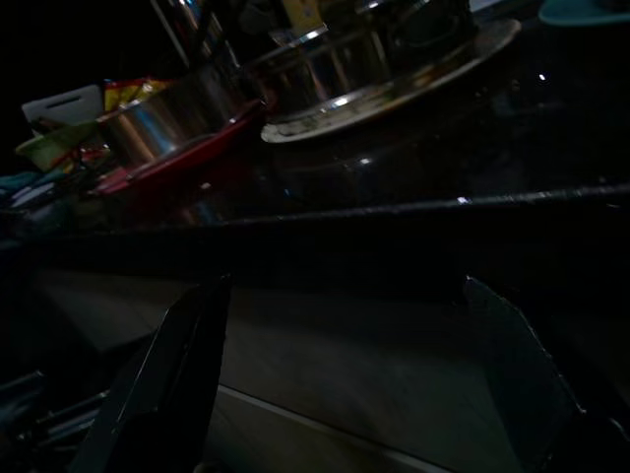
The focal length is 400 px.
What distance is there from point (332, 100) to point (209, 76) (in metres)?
0.193

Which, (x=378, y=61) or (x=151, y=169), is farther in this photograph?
(x=151, y=169)

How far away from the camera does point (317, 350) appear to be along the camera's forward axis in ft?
0.949

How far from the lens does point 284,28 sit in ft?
2.103

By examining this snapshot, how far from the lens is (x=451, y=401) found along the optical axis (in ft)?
0.760

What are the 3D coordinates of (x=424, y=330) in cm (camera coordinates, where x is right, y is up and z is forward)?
(5.8, -5.2, 20.4)

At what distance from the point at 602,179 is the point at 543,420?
7.2 cm

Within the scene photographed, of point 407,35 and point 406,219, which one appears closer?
point 406,219

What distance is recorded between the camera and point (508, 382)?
3.28 inches

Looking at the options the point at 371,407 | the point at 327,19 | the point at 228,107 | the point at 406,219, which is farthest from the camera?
the point at 228,107

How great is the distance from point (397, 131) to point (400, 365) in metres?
0.136

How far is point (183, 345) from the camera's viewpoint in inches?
3.00

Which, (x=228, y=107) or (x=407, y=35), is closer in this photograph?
(x=407, y=35)

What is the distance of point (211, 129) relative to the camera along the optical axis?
1.293ft

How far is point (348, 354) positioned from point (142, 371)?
21.0cm

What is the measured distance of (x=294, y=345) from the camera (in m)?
0.306

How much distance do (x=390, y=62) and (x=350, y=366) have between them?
0.197 meters

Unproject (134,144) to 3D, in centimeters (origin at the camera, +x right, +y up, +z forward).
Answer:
(-17.3, 8.3, 39.0)

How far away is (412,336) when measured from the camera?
213 mm

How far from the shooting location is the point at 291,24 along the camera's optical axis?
0.649 metres

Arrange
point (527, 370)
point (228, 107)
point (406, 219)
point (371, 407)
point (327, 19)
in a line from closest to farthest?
point (527, 370) → point (406, 219) → point (327, 19) → point (371, 407) → point (228, 107)

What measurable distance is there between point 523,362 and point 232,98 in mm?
392

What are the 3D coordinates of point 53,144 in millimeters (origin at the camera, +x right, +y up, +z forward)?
(-713, 234, 1107)
